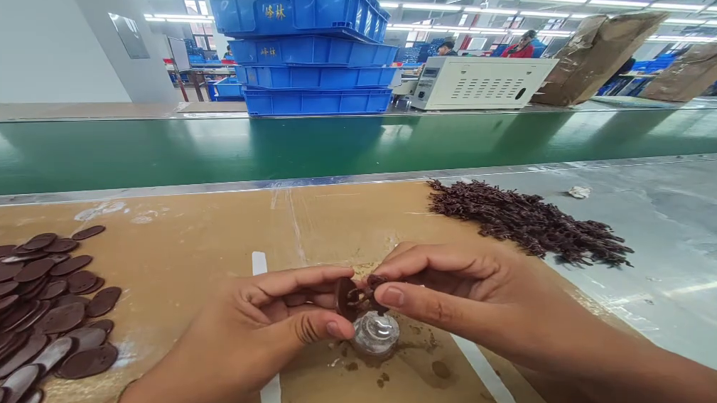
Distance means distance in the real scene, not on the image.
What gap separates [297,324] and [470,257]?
0.368 feet

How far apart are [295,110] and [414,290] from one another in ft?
3.09

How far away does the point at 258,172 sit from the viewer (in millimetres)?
1053

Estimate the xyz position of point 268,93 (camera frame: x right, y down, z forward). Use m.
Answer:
(-0.330, -0.527, 0.754)

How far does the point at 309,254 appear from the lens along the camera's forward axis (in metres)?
0.27

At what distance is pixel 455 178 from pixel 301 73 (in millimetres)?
676

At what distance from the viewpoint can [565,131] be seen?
185.8 cm

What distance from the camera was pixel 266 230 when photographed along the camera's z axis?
289 mm

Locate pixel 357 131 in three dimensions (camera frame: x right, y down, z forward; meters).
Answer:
(-0.013, -0.414, 1.008)

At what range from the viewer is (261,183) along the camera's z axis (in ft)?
1.26

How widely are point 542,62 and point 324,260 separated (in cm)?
149.5

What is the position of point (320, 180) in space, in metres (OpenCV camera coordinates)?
(-0.077, -0.056, 0.429)

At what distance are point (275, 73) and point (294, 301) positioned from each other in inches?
34.09

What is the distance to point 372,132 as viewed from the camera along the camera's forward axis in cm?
108.8

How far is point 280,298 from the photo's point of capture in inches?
6.15

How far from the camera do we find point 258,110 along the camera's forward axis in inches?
31.05

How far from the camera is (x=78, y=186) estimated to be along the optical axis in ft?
3.05
